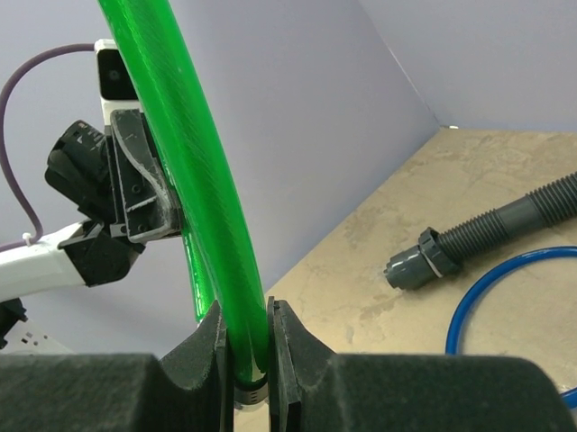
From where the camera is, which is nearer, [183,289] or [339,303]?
[339,303]

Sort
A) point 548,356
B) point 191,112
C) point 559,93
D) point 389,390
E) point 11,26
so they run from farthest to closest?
point 11,26 > point 559,93 > point 548,356 > point 191,112 > point 389,390

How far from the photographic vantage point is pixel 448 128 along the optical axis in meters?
0.877

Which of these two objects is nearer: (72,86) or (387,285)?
(387,285)

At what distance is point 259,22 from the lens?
0.766m

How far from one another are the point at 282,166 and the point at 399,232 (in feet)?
0.929

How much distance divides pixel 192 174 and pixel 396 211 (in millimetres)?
713

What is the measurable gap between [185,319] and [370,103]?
63.3 cm

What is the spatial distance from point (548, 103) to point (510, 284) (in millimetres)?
312

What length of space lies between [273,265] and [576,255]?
1.852 ft

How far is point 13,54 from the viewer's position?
26.99 inches

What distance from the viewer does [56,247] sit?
394 mm

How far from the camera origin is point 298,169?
0.853 meters

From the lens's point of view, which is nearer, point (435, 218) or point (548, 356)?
point (548, 356)

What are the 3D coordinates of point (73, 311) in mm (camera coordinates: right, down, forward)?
(-466, 208, 807)

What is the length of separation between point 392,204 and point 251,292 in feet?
2.381

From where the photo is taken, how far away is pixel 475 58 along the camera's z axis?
667 mm

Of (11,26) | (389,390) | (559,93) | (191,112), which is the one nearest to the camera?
(389,390)

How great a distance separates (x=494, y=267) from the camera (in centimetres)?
51.5

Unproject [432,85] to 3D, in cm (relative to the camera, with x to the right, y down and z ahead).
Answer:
(29.3, -26.7, 82.7)

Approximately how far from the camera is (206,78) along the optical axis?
0.765m

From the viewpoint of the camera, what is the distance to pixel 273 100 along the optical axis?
807 millimetres

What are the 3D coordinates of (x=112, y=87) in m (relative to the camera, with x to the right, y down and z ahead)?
(-0.141, -0.103, 0.303)
